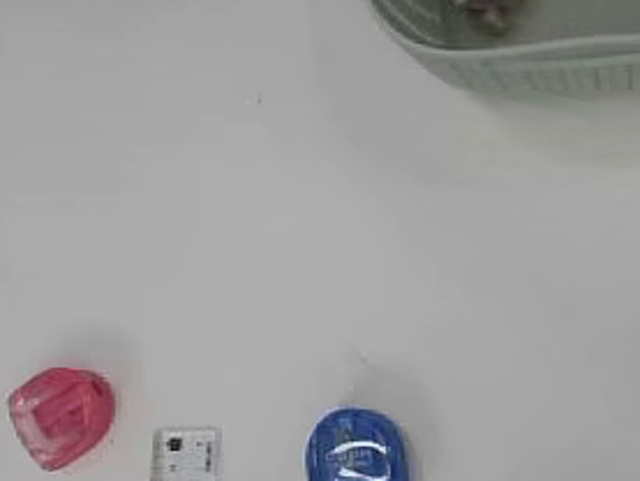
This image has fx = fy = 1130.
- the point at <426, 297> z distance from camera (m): 0.444
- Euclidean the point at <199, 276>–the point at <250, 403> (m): 0.058
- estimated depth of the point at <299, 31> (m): 0.480
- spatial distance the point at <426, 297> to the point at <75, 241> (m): 0.158
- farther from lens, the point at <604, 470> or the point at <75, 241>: point at <75, 241>
